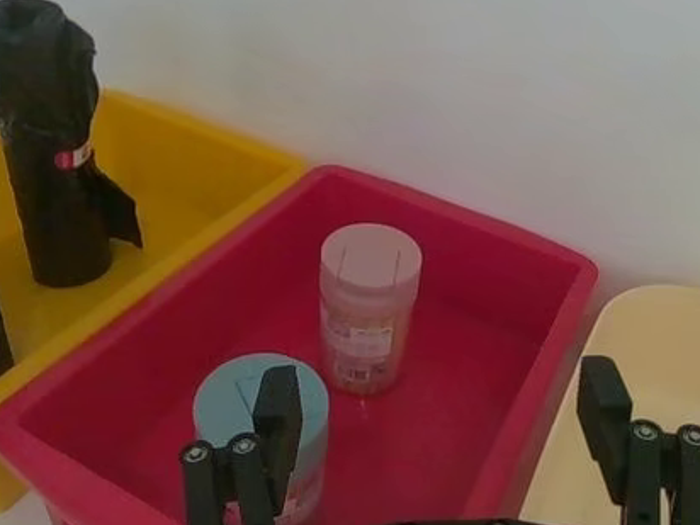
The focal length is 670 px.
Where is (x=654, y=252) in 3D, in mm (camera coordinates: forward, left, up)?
(349, -165, 5)

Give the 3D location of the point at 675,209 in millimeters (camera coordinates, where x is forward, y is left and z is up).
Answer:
(332, -168, 27)

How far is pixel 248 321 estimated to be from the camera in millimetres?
384

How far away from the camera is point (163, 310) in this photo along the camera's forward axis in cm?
31.4

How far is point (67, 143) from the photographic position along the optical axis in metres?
0.36

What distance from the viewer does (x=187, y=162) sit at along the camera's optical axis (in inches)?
18.06

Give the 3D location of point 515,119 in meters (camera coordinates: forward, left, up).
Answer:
(0.353, -0.090, 0.077)

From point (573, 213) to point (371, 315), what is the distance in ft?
0.43

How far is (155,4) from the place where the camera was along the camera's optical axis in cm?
44.1

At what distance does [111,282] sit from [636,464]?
1.147ft

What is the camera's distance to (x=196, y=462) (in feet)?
0.48

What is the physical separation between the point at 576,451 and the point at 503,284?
9.9 centimetres

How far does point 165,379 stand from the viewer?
1.098 feet

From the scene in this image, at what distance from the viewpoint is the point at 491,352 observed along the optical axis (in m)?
0.39

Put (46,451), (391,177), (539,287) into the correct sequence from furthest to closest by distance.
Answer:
1. (391,177)
2. (539,287)
3. (46,451)

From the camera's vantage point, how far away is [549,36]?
1.051 ft

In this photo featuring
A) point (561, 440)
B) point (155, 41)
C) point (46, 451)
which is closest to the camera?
point (46, 451)

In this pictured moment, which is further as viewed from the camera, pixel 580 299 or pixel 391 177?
pixel 391 177

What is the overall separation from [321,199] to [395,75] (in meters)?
0.09

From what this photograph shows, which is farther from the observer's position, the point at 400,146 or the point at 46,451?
the point at 400,146

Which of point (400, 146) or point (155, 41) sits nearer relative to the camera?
point (400, 146)

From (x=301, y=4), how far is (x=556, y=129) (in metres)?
0.16

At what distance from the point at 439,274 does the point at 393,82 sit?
117mm
